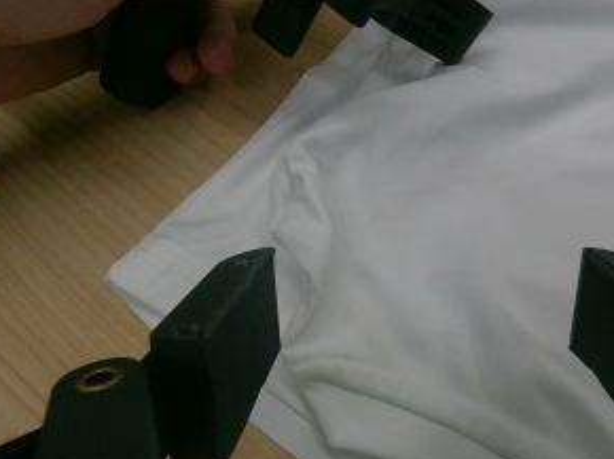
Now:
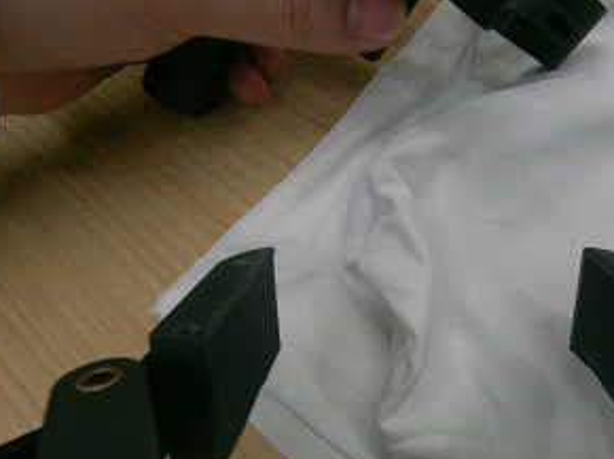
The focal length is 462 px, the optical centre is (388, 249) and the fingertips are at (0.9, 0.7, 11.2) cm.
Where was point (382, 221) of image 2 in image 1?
[296, 196]
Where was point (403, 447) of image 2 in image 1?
[300, 368]
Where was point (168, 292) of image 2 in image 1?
[119, 263]
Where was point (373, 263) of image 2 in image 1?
[288, 230]
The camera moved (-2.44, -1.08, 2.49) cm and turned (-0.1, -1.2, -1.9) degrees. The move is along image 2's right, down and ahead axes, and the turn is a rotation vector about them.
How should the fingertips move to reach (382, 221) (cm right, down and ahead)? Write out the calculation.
In image 1: (296, 196)
Lens distortion: small
Without the rotation = (296, 196) rotated by (0.1, 1.2, 1.9) degrees = (308, 193)
Shift in x = 308 - 382 = -74 px
Pixels from centre = 308 - 388 = -80 px
Depth = (focal length * move right - pixels from centre * move ahead) / shift = (462 * (-2.44) - (-80) * 2.49) / (-74) = (-1127.28 - (-199.2)) / (-74) = -928.08 / (-74) = 12.5 cm
Right of the camera = (x - centre x) * depth / focal length = (382 - 388) * 12.5 / 462 = -0.2 cm
Down from the camera = (y - centre y) * depth / focal length = (221 - 249) * 12.5 / 462 = -0.8 cm
Offset = (right, down, depth) - fingertips = (-0.2, -0.8, 12.5) - (0.9, 0.7, 11.2) = (-1.1, -1.5, 1.3) cm
Between the fingers? no
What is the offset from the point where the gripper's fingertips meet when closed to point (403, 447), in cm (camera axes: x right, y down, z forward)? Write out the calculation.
In image 1: (300, 368)
Lens distortion: small
Without the rotation = (300, 368) rotated by (0.1, 1.2, 1.9) degrees = (306, 364)
Shift in x = 306 - 403 = -97 px
Pixels from centre = 306 - 388 = -82 px
Depth = (focal length * move right - pixels from centre * move ahead) / shift = (462 * (-2.44) - (-82) * 2.49) / (-97) = (-1127.28 - (-204.18)) / (-97) = -923.1 / (-97) = 9.5 cm
Right of the camera = (x - centre x) * depth / focal length = (403 - 388) * 9.5 / 462 = 0.3 cm
Down from the camera = (y - centre y) * depth / focal length = (447 - 249) * 9.5 / 462 = 4.1 cm
Offset = (right, down, depth) - fingertips = (0.3, 4.1, 9.5) - (0.9, 0.7, 11.2) = (-0.6, 3.4, -1.7) cm
Between the fingers? no
